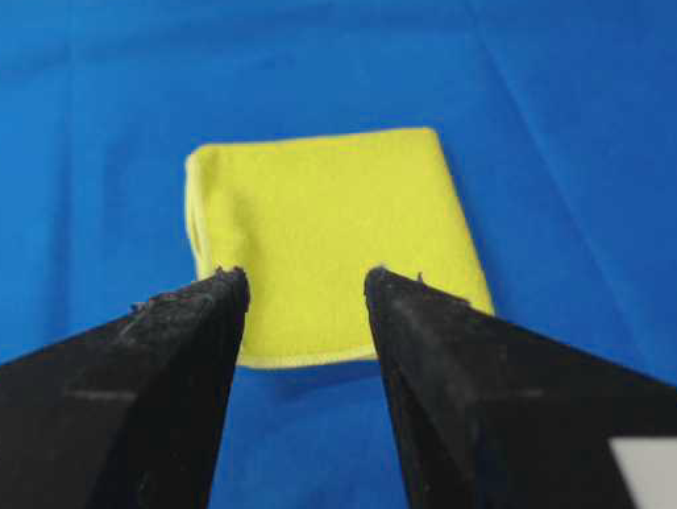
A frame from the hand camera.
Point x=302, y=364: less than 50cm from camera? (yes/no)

yes

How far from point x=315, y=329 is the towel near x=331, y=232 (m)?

0.062

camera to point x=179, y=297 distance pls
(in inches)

5.2

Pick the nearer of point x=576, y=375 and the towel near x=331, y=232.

point x=576, y=375

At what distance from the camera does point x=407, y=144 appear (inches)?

19.6

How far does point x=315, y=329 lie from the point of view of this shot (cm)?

41.4

